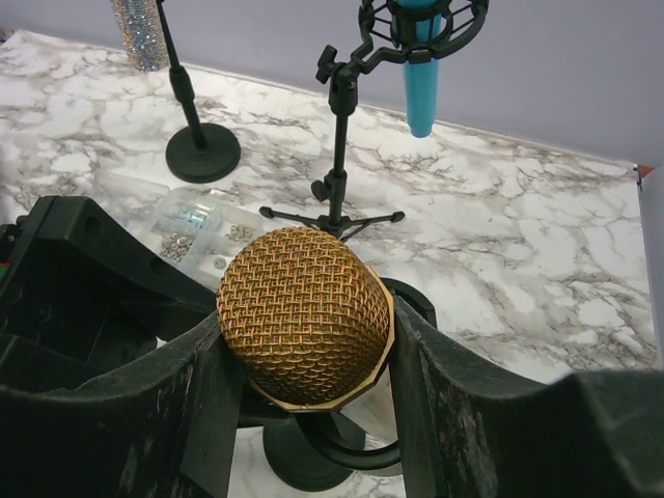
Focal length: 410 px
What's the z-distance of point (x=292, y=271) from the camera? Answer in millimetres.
Its depth is about 116 millimetres.
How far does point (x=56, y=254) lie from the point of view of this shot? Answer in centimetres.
I'd estimate 14.9 centimetres.
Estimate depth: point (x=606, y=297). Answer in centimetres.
Roughly 53.6 centimetres from the viewpoint.
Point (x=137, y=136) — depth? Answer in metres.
That's 0.630 metres.
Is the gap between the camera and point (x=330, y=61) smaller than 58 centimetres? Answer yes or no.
yes
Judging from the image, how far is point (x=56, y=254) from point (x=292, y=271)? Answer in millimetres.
They're about 96 millimetres apart.
